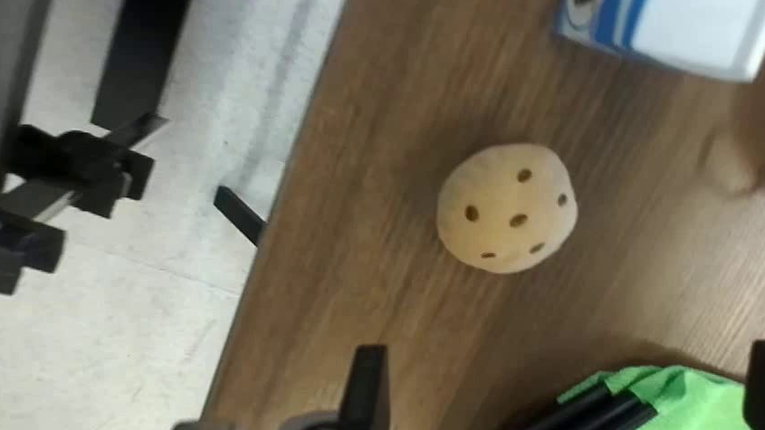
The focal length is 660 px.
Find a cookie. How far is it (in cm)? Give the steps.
Pixel: (507, 208)
Edge pixels: (435, 226), (574, 192)
Size in pixels = √((574 − 435)² + (226 − 192)²) = 143 px
Physical size ≈ 5.8 cm
Distance from the camera = focal length × physical size ÷ size in pixels = 660 × 5.8 ÷ 143 = 26.8 cm
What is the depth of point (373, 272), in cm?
28.8
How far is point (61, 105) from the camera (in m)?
0.878
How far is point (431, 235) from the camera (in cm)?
28.6
